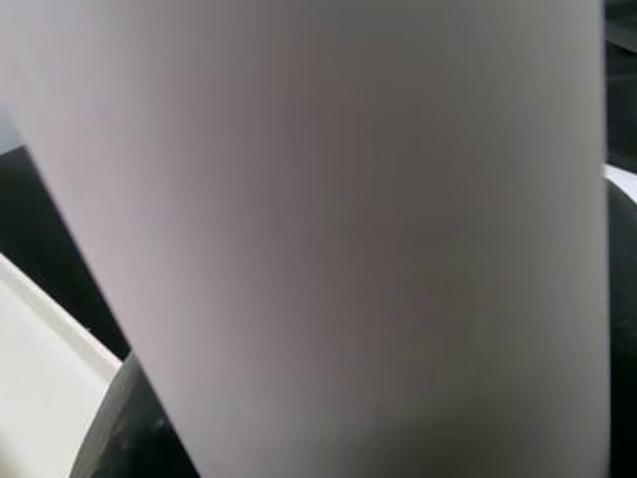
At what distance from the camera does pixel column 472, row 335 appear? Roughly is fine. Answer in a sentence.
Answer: The camera sees pixel column 472, row 335 at a depth of 6 cm.
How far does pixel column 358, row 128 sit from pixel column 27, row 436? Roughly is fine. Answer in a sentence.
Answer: In the real scene, pixel column 27, row 436 and pixel column 358, row 128 are separated by 22 cm, point to point.
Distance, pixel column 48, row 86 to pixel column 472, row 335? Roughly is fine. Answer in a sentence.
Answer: The direct distance between pixel column 48, row 86 and pixel column 472, row 335 works out to 4 cm.
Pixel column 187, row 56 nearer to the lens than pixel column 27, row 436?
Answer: yes
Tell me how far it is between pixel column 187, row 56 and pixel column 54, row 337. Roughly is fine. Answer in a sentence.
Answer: As the crow flies, pixel column 187, row 56 to pixel column 54, row 337 is 25 cm.
